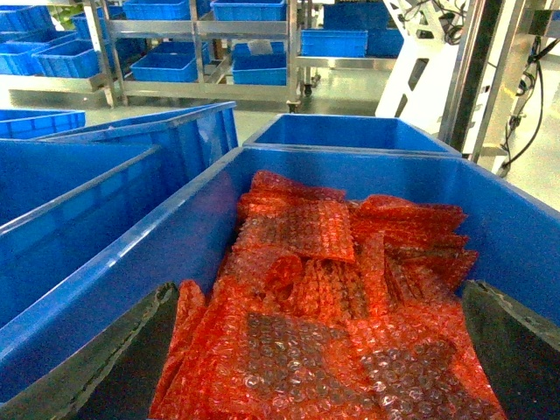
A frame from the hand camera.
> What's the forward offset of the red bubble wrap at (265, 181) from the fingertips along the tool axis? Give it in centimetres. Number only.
40.4
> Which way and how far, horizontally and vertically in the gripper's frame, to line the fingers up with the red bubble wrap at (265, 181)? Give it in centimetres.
left 4.5, down 14.7
